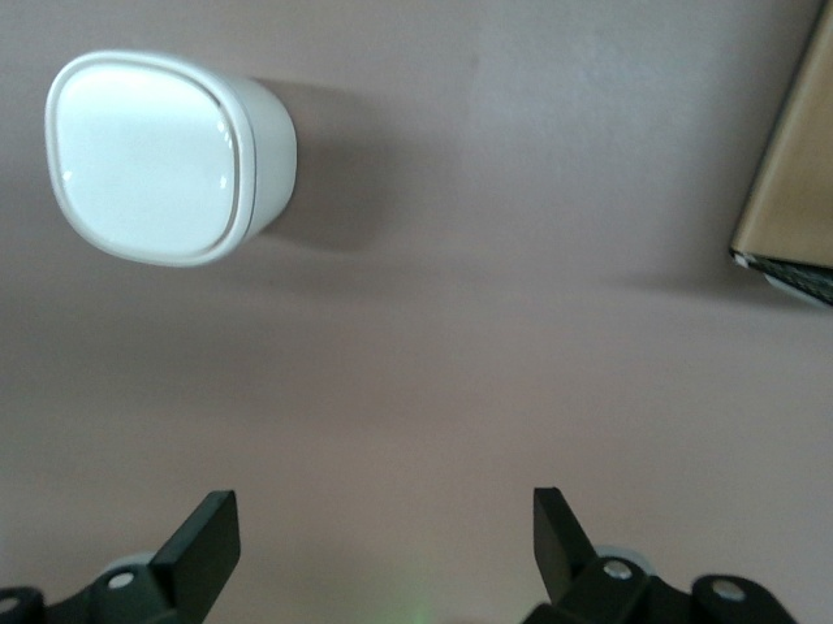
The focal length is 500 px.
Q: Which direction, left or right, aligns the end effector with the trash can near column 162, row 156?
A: left
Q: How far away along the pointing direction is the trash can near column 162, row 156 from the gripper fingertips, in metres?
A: 0.176 m
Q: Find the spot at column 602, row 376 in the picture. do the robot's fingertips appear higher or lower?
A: lower
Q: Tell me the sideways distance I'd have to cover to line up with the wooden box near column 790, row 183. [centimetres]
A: 30.7 cm right
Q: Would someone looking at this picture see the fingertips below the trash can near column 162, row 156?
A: yes
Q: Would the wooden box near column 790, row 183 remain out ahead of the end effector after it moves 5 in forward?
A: yes
